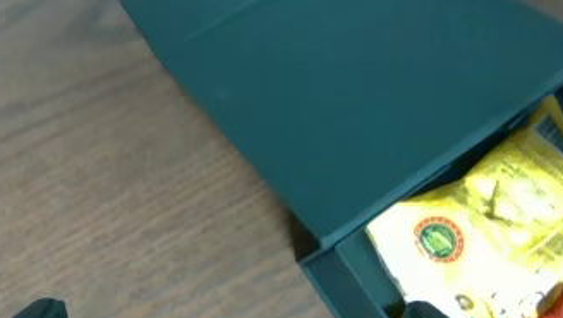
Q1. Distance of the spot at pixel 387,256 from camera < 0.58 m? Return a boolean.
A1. True

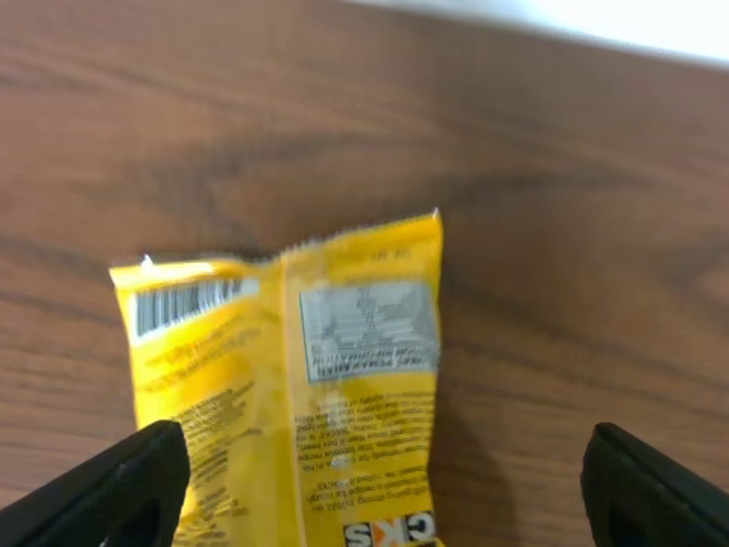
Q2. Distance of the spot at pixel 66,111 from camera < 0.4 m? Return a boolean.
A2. True

